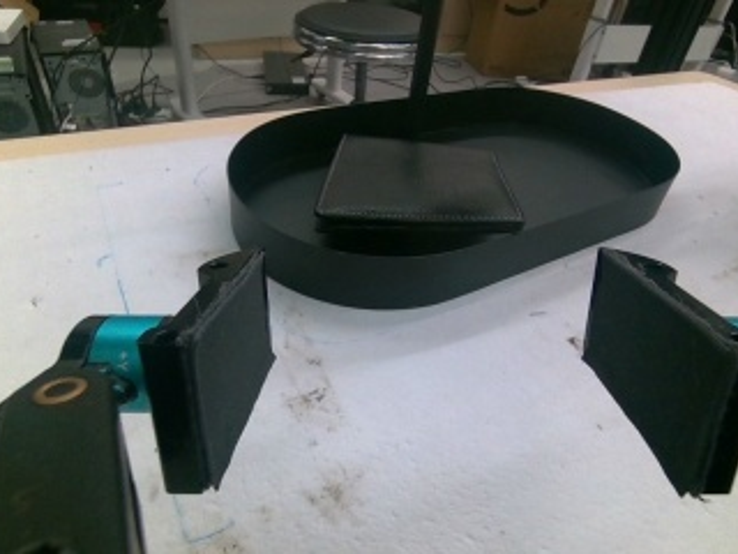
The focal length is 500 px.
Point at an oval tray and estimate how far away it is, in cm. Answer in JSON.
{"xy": [591, 167], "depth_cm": 36.6}
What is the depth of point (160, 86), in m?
1.852
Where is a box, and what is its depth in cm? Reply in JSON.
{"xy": [526, 31], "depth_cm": 240.4}
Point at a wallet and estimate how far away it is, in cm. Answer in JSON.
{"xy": [404, 185], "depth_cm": 25.8}
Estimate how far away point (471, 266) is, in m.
0.227
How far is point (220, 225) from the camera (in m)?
0.264
